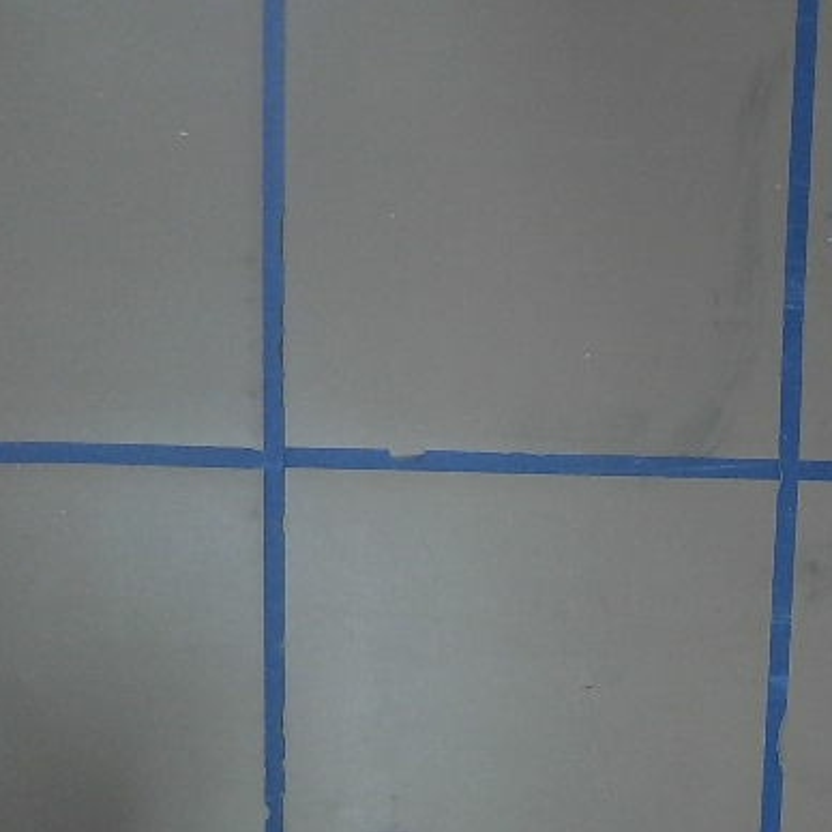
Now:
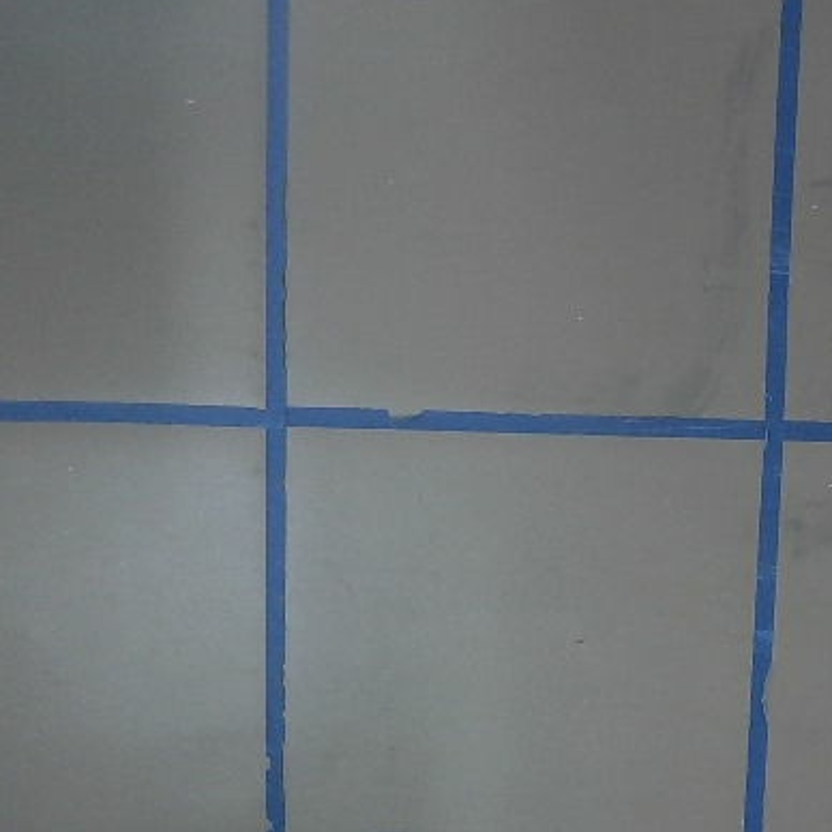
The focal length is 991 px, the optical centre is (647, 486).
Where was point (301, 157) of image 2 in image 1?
[299, 190]
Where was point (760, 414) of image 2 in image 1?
[774, 454]
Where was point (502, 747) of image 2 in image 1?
[509, 796]
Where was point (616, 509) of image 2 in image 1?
[625, 551]
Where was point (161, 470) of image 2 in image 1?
[157, 513]
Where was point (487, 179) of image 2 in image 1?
[492, 212]
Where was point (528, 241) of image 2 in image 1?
[534, 276]
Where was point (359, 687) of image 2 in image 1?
[361, 735]
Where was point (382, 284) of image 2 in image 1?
[383, 320]
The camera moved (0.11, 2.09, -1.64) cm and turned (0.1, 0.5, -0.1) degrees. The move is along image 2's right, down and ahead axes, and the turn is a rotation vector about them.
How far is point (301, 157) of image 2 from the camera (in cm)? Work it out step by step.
Match in image 1: (299, 190)
Lens distortion: small
Corrected for the turn = (299, 190) rotated by (-0.1, -0.5, 0.1) degrees = (290, 190)
Parallax in y = 190 - 157 = 33 px
Pixels from centre = 190 - 486 = -296 px
Depth = (focal length · move down - pixels from centre · move ahead) / parallax = (991 · 2.09 - (-296) · (-1.64)) / 33 = (2071.19 - 485.44) / 33 = 1585.75 / 33 = 48.1 cm
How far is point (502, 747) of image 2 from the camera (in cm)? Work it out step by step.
Match in image 1: (509, 796)
Lens distortion: small
Corrected for the turn = (509, 796) rotated by (-0.1, -0.5, 0.1) degrees = (500, 798)
Parallax in y = 798 - 747 = 51 px
Pixels from centre = 798 - 486 = 312 px
Depth = (focal length · move down - pixels from centre · move ahead) / parallax = (991 · 2.09 - 312 · (-1.64)) / 51 = (2071.19 - (-511.68)) / 51 = 2582.87 / 51 = 50.6 cm
